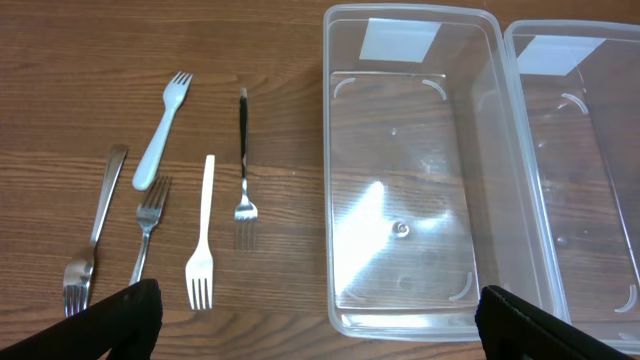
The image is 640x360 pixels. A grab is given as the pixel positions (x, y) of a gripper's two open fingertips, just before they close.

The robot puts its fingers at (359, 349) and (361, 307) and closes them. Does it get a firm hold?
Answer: Yes

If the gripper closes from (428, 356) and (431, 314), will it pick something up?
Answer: No

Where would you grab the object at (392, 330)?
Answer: [[355, 350], [368, 306]]

